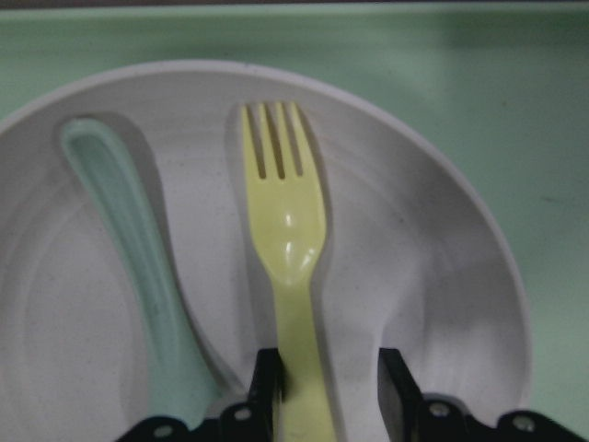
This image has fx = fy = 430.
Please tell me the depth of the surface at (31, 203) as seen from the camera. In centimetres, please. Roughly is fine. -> I'd say 13 centimetres.
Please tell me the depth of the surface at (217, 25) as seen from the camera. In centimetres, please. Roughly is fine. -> I'd say 13 centimetres.
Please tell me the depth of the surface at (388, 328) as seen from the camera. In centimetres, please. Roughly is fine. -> I'd say 16 centimetres.
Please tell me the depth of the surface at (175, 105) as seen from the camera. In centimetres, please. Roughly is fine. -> I'd say 13 centimetres.
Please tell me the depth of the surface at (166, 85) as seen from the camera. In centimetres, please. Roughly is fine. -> I'd say 12 centimetres.
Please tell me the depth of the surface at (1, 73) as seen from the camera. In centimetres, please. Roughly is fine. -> I'd say 13 centimetres.
